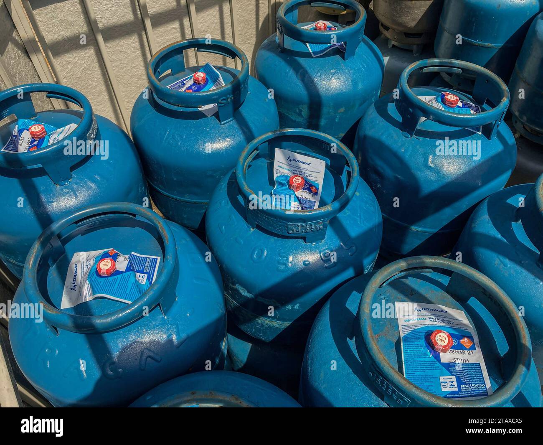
From where this photo was taken, how far away is the blue gas cylinder seen at <290, 240>?
a: 22 cm b: 49 cm c: 106 cm d: 10 cm
Answer: c
Determine the length of the blue plastic seal wrapper seen at <107, 276>.
a: 16 cm b: 33 cm
Answer: a
Looking at the picture, what's the actual width of the blue gas cylinder seen at <290, 240>?
a: 14 cm b: 9 cm c: 21 cm d: 32 cm
Answer: d
I'm wondering how far the blue gas cylinder seen at <290, 240> is from the blue plastic seal wrapper seen at <107, 276>.
a: 33 cm b: 52 cm
Answer: a
